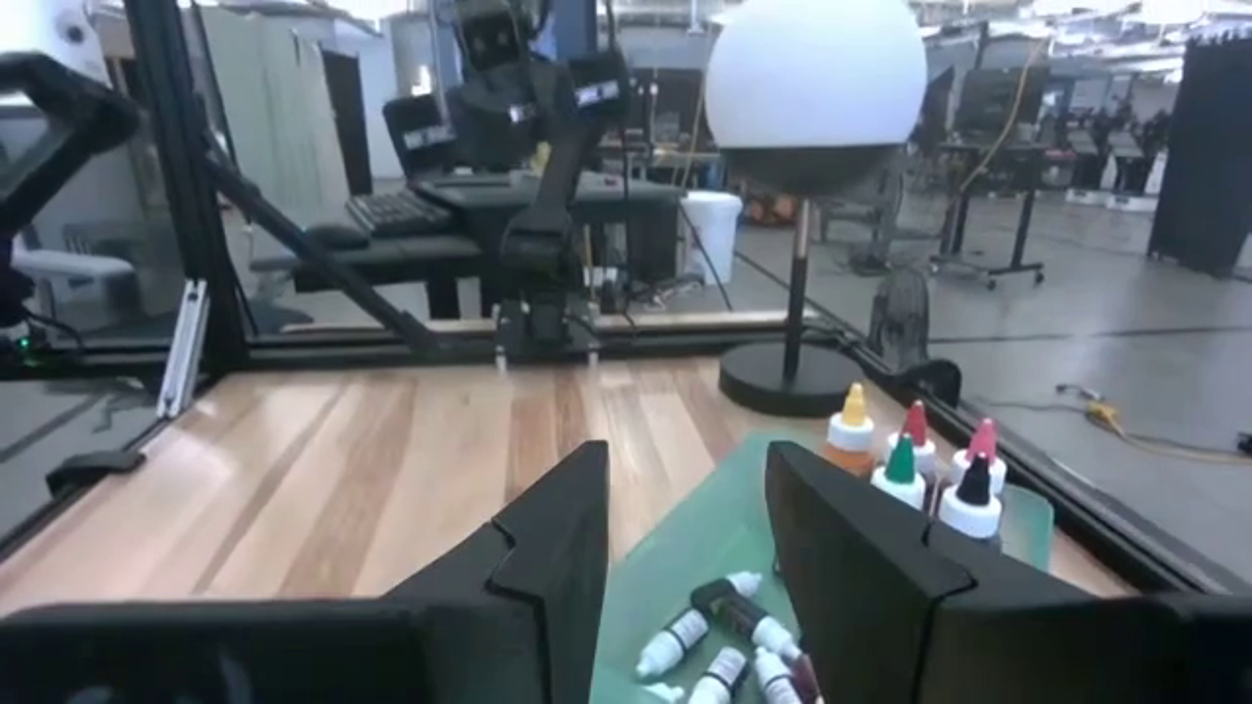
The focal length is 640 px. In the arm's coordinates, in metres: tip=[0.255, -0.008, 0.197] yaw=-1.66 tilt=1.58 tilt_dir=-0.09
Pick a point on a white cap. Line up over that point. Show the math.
White cap: pixel (975, 519)
Where the gripper would land: below the image
Gap right in the image ≈ 0.170 m
Gap up in the image ≈ 0.170 m
Image right, in the arm's axes = (cos(yaw), sin(yaw)) = (cos(-1.66), sin(-1.66)) = (-0.089, -0.996)
Image up, in the arm's axes = (-sin(yaw), cos(yaw)) = (0.996, -0.089)
Move = gap right × image right + gap up × image up = 0.170 × (-0.089, -0.996) + 0.170 × (0.996, -0.089) = (0.154, -0.184) m
Target = tip + move = (0.255, -0.008) + (0.154, -0.184) = (0.409, -0.192) m
Distance to move = √(0.154² + (-0.184)²) = 0.240 m
Already lined up (within 0.02 m)? 0.240 ≥ 0.02, so no
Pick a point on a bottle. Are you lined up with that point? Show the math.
Bottle: pixel (849, 431)
Where the gripper would land: below the image
Gap right in the image ≈ 0.136 m
Gap up in the image ≈ 0.259 m
Image right, in the arm's axes = (cos(yaw), sin(yaw)) = (cos(-1.66), sin(-1.66)) = (-0.089, -0.996)
Image up, in the arm's axes = (-sin(yaw), cos(yaw)) = (0.996, -0.089)
Move = gap right × image right + gap up × image up = 0.136 × (-0.089, -0.996) + 0.259 × (0.996, -0.089) = (0.246, -0.159) m
Target = tip + move = (0.255, -0.008) + (0.246, -0.159) = (0.501, -0.167) m
Distance to move = √(0.246² + (-0.159)²) = 0.293 m
Lined up (within 0.02 m)? 0.293 ≥ 0.02, so no
